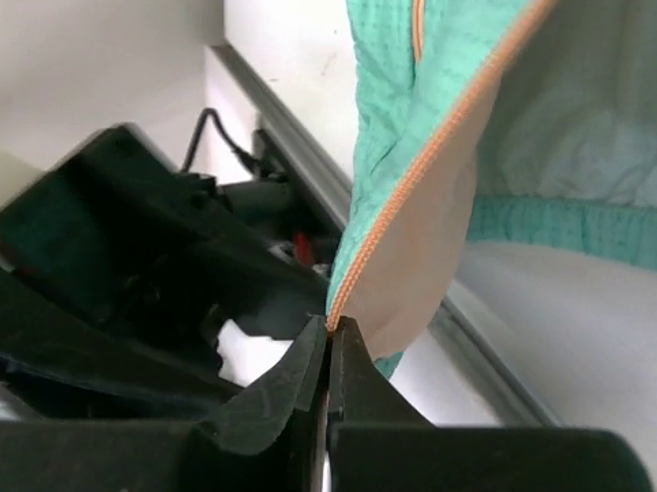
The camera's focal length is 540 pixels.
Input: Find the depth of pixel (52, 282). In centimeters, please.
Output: Close to 17.8 cm.
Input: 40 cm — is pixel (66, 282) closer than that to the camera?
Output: yes
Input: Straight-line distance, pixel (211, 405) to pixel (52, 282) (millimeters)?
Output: My estimate is 67 mm.
